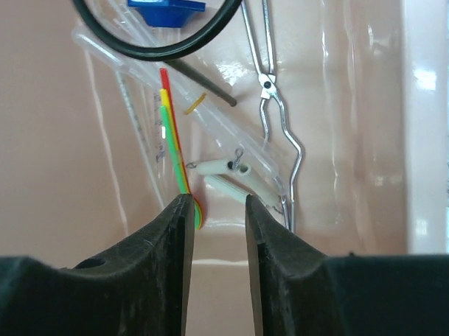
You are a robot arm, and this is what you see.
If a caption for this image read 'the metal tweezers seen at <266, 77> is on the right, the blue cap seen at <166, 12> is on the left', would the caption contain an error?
no
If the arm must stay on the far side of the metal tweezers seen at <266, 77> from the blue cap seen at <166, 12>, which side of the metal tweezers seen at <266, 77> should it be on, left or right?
right
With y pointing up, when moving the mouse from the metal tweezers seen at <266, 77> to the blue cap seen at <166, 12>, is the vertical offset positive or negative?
positive
